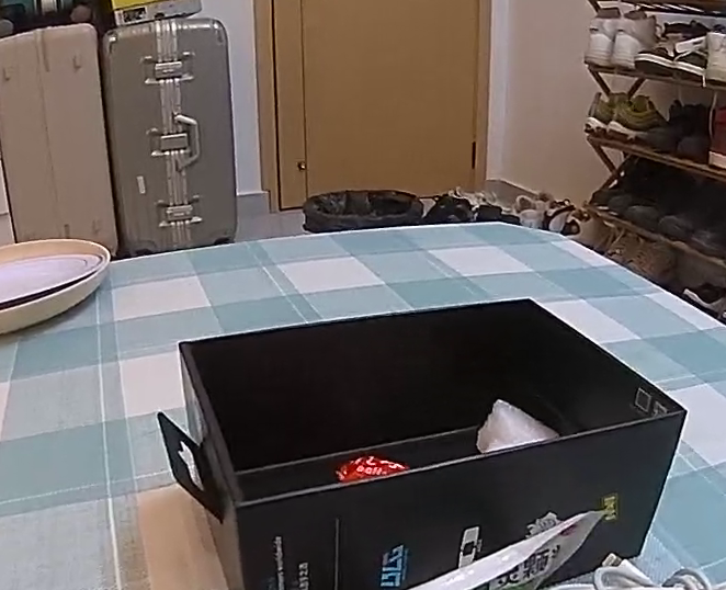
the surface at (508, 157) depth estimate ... 272.2 centimeters
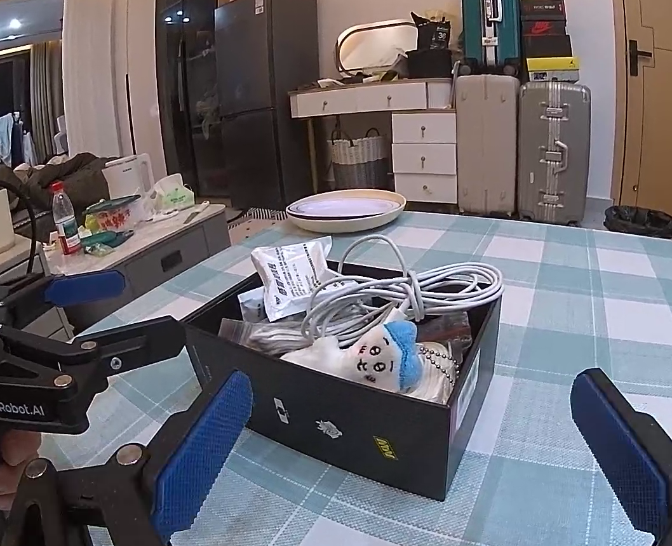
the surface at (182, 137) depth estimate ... 286.9 centimeters
